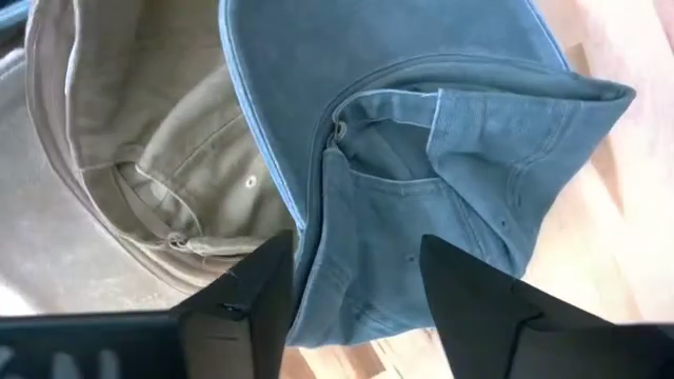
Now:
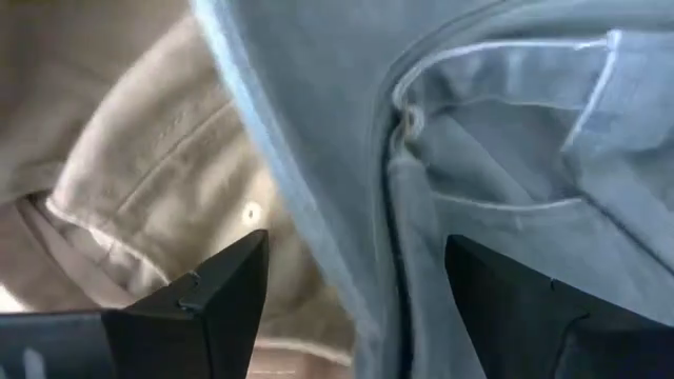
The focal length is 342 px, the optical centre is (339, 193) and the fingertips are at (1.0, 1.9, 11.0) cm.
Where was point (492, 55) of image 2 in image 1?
[385, 96]
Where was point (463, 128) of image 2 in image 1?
[379, 136]
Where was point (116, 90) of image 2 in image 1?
[178, 105]
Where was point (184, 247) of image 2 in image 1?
[208, 199]
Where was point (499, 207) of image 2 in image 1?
[391, 181]
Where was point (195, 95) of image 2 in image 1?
[221, 110]
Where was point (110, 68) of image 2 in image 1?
[174, 92]
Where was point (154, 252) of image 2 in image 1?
[190, 201]
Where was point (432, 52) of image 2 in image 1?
[360, 91]
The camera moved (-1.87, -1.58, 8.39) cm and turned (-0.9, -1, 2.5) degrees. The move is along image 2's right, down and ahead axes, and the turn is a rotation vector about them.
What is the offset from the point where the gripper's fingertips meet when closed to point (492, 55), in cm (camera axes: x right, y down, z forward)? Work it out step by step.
Match in image 1: (385, 96)
Lens distortion: small
Without the rotation = (385, 96) rotated by (0.9, 1, -2.5) degrees = (387, 88)
Shift in x = 387 − 492 = -105 px
Pixels from centre = 387 − 339 = 48 px
Depth = (focal length × move right − pixels from centre × move ahead) / shift = (342 × (-1.87) − 48 × 8.39) / (-105) = (-639.54 − 402.72) / (-105) = -1042.26 / (-105) = 9.9 cm
Right of the camera = (x − centre x) × depth / focal length = (492 − 339) × 9.9 / 342 = 4.4 cm
Down from the camera = (y − centre y) × depth / focal length = (55 − 193) × 9.9 / 342 = -4.0 cm
Offset = (right, down, depth) − fingertips = (4.4, -4.0, 9.9) − (1.0, 1.9, 11.0) = (3.4, -5.9, -1.1) cm
Between the fingers? no
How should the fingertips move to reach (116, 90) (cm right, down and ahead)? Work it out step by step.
Match in image 1: (178, 105)
Lens distortion: small
Without the rotation = (178, 105) rotated by (0.9, 1, -2.5) degrees = (181, 107)
Shift in x = 181 − 116 = 65 px
Pixels from centre = 181 − 339 = -158 px
Depth = (focal length × move right − pixels from centre × move ahead) / shift = (342 × (-1.87) − (-158) × 8.39) / 65 = (-639.54 − (-1325.62)) / 65 = 686.08 / 65 = 10.6 cm
Right of the camera = (x − centre x) × depth / focal length = (116 − 339) × 10.6 / 342 = -6.9 cm
Down from the camera = (y − centre y) × depth / focal length = (90 − 193) × 10.6 / 342 = -3.2 cm
Offset = (right, down, depth) − fingertips = (-6.9, -3.2, 10.6) − (1.0, 1.9, 11.0) = (-7.9, -5.1, -0.4) cm
Between the fingers? no
